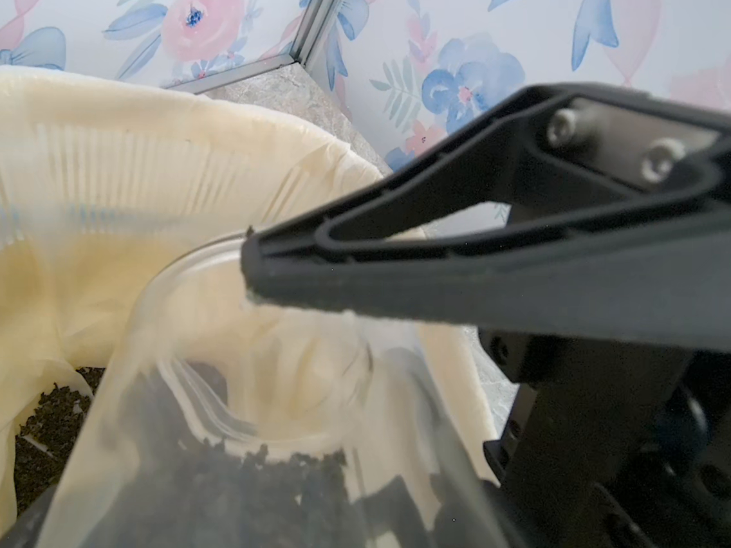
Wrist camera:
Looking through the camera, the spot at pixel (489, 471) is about 20.0 cm away.
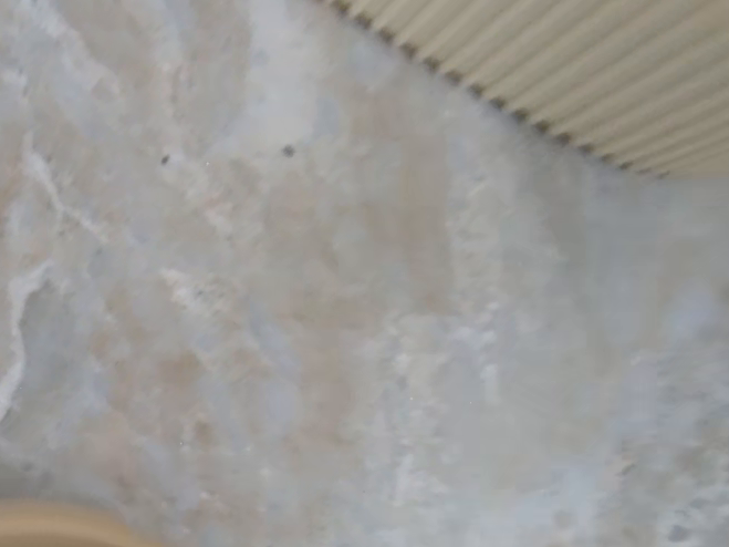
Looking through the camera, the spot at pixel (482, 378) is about 16.0 cm away.
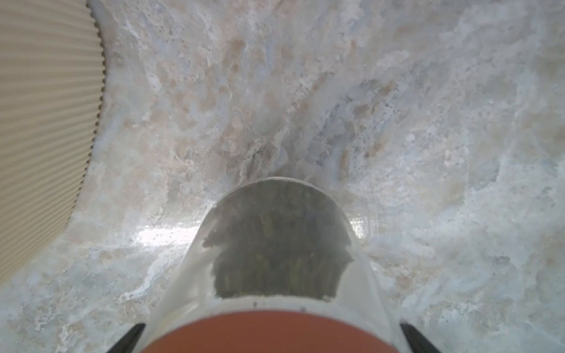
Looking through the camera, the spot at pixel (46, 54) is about 12.0 cm away.
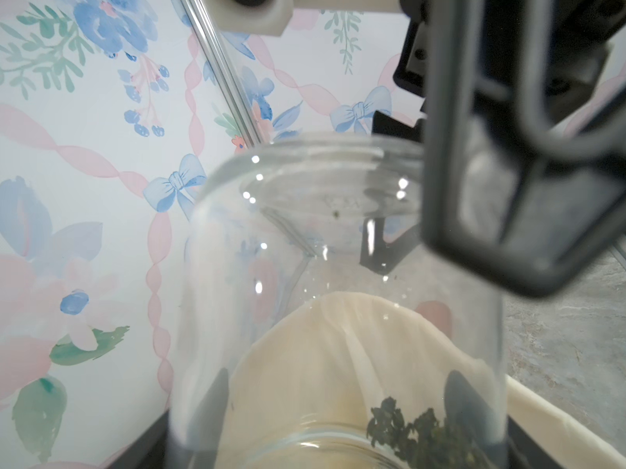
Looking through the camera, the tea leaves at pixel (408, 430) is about 6.8 cm away.
